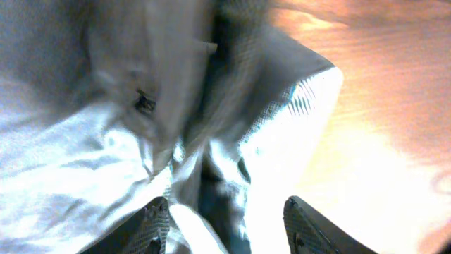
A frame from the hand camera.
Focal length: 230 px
Which way to the shorts near (106, 141) from the tool tip, left or right? Left
How far must the end effector move forward until its tips are level with the shorts near (106, 141)? 84 millimeters
